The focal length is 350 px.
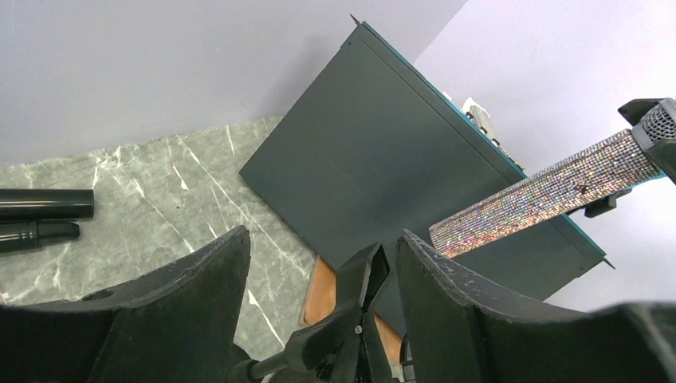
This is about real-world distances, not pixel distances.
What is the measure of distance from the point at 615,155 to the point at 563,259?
261mm

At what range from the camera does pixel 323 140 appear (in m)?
0.500

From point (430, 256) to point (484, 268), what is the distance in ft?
1.370

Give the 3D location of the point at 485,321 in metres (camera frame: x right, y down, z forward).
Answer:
(0.026, 0.023, 0.061)

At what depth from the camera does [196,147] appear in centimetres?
55.5

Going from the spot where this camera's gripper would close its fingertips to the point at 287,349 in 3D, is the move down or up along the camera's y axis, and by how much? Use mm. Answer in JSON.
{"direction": "down", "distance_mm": 58}

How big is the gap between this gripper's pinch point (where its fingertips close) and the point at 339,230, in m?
0.373

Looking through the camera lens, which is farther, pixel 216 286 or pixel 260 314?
pixel 260 314

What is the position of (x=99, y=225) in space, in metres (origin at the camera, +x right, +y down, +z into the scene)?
(-0.293, 0.039, 0.421)

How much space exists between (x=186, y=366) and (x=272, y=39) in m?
0.508

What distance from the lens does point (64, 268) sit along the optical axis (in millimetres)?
380

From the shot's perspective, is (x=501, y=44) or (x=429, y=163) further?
(x=501, y=44)

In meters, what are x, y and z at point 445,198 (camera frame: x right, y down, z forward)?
(0.149, 0.006, 0.472)

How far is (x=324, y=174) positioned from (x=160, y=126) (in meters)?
0.256

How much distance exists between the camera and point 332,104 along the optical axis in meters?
0.487

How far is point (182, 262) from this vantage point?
0.328ft

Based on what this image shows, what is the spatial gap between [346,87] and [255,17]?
15.1 cm

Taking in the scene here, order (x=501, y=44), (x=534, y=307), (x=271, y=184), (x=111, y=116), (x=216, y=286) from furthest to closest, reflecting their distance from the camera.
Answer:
(x=501, y=44) > (x=271, y=184) > (x=111, y=116) > (x=216, y=286) > (x=534, y=307)

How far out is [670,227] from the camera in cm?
66.5

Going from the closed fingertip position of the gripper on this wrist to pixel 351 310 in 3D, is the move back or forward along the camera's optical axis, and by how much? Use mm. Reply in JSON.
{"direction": "forward", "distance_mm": 25}

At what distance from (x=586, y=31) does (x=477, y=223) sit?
590 millimetres

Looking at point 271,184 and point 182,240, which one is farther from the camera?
point 271,184

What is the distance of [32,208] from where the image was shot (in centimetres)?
36.9

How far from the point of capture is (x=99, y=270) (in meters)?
0.396

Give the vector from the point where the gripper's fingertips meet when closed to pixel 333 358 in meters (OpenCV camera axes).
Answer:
(0.004, 0.063, 0.019)

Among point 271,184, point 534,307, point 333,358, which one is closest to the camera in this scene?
point 534,307

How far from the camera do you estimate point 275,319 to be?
0.475 m
